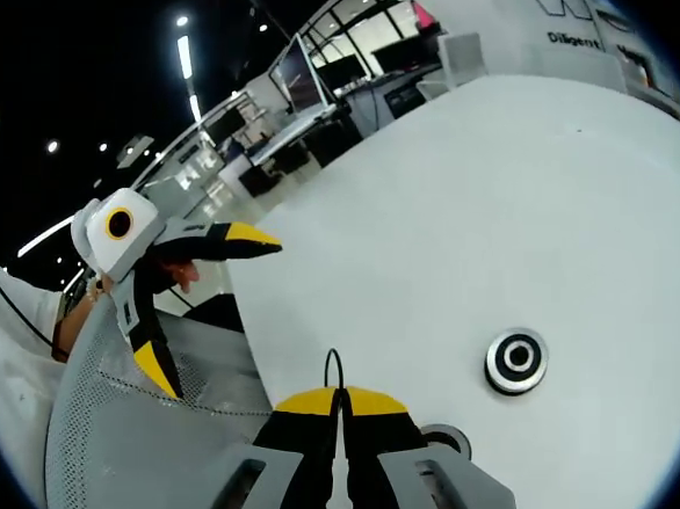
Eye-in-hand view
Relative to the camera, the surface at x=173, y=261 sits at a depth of 20.0 centimeters.
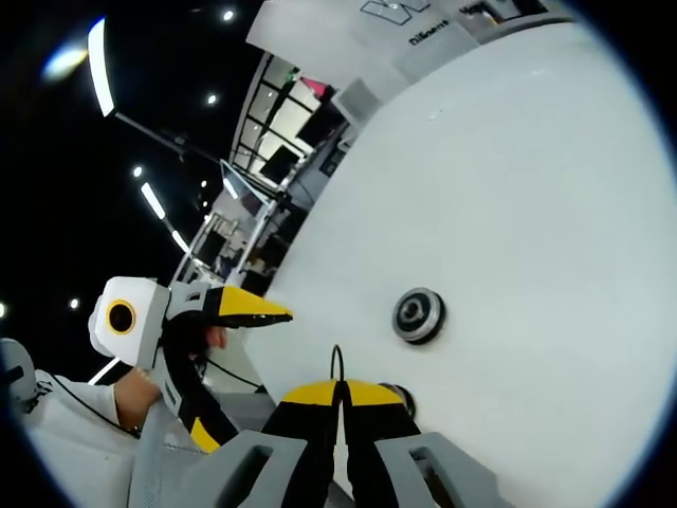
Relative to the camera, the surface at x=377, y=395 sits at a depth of 8.1 centimeters.
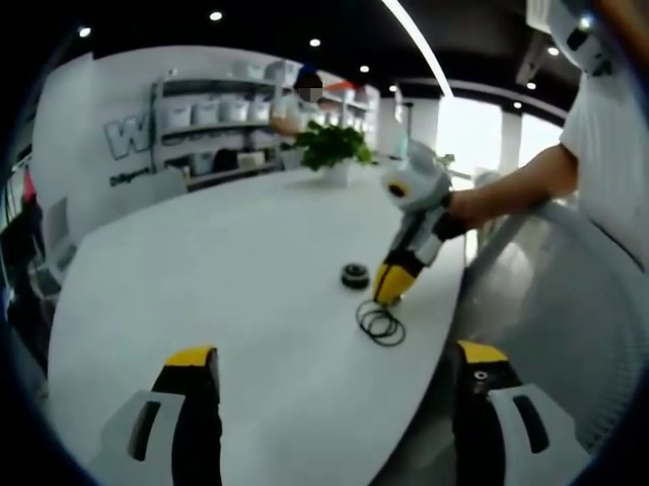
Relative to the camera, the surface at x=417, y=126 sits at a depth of 431.6 centimeters.
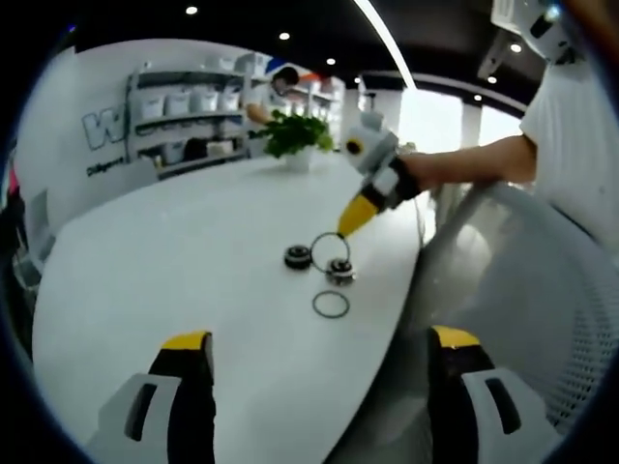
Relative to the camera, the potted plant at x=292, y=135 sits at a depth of 81.9 centimeters.
